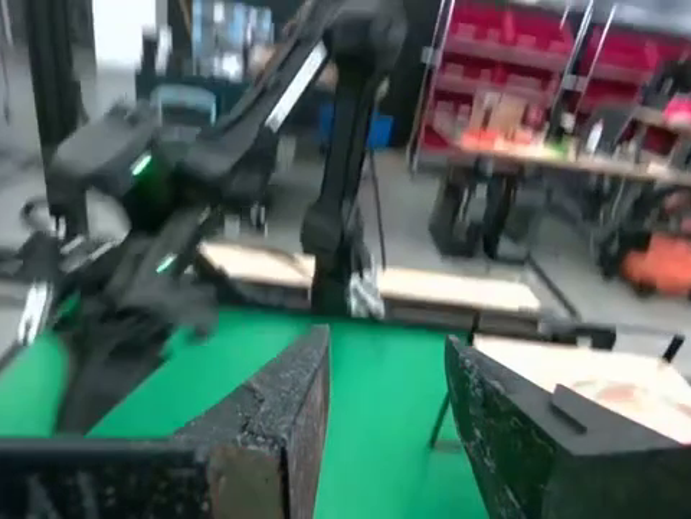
If I'm looking through this camera, how far away is point (x=652, y=33)?
~12.8 ft
If I'm looking through this camera, how far away is point (x=431, y=75)?
~12.8 ft
If I'm looking through this camera, how far away is point (x=668, y=235)?
~8.8 ft
